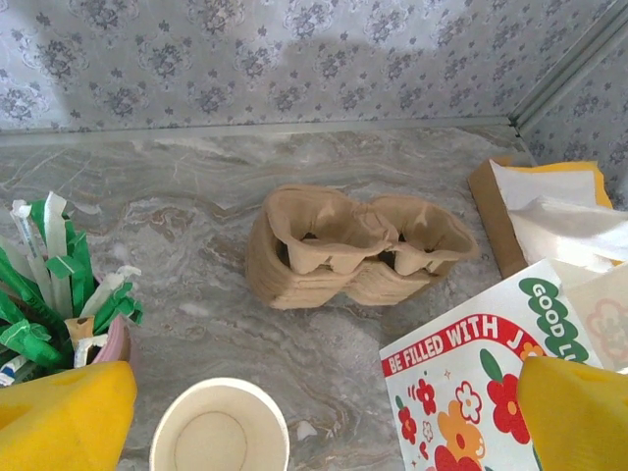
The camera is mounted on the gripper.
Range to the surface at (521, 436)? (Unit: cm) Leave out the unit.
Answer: 27.3
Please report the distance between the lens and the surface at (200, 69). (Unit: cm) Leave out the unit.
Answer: 50.0
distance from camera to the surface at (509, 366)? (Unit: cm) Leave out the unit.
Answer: 28.4
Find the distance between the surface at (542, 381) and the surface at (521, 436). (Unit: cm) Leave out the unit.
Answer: 23.9
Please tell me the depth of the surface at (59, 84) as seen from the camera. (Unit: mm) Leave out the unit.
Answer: 456
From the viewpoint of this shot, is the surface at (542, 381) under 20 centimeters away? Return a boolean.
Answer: True
